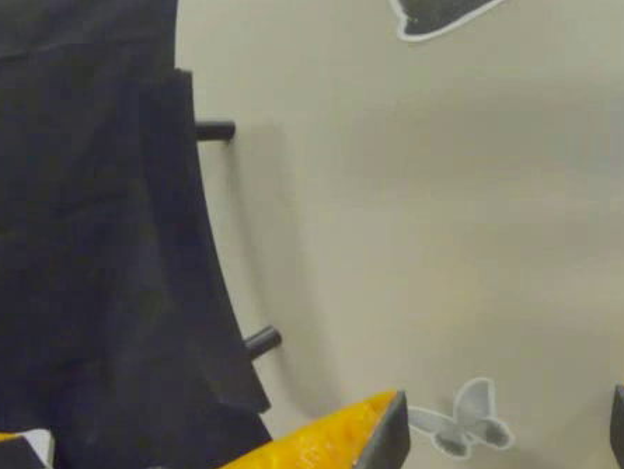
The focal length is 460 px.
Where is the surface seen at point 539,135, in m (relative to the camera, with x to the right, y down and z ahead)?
(0.064, -0.033, 0.115)

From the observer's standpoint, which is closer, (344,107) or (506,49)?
(506,49)

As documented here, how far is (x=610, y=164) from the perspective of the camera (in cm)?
10.3

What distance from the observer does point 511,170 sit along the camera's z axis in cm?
12.4

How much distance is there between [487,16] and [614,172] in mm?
68

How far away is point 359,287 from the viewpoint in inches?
6.94

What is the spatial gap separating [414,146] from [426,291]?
0.189ft

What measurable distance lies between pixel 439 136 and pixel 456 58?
0.030 meters

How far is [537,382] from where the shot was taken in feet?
0.442

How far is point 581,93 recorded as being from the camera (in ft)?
0.340

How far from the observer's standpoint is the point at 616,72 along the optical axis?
0.312 ft

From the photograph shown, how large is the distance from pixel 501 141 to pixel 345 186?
0.207 feet

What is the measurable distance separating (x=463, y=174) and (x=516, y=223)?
0.025m

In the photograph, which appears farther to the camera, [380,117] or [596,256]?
[380,117]

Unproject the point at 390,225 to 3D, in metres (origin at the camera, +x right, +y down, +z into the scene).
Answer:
(0.028, -0.004, 0.159)

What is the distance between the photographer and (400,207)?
0.506ft

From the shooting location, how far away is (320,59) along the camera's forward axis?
16.4 cm

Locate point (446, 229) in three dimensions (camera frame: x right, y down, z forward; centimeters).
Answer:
(4.4, -0.2, 14.4)

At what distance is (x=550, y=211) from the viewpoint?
0.118 m
